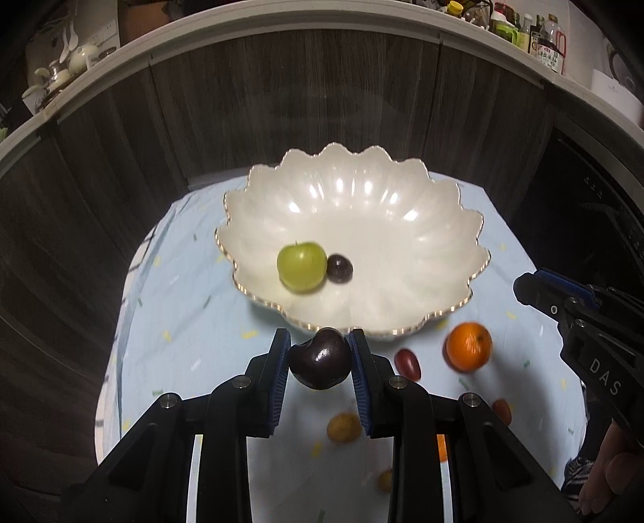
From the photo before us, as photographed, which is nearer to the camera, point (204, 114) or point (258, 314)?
point (258, 314)

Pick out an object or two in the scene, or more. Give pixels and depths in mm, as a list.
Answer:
- dark plum [321,364]: 102 mm
- bowl [443,225]: 273 mm
- green fruit [302,266]: 221 mm

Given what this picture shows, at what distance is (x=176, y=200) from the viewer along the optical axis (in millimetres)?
552

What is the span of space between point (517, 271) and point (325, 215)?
27.7 centimetres

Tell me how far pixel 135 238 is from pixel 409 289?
793mm

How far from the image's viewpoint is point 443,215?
273mm

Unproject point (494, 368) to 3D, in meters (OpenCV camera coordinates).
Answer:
(0.177, 0.096, 0.189)

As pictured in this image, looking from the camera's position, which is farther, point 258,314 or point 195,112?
point 195,112

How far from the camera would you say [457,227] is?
0.831 ft

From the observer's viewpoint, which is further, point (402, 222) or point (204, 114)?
point (204, 114)

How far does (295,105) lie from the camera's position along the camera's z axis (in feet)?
1.35

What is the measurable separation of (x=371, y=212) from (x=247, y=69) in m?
0.37

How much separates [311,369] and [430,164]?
1.998 ft

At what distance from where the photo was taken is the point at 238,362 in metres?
0.21

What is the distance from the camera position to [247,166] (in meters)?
0.52

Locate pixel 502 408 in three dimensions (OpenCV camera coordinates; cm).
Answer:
(17.4, 12.7, 15.9)

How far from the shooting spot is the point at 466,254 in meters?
0.23

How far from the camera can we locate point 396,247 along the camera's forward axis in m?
0.28
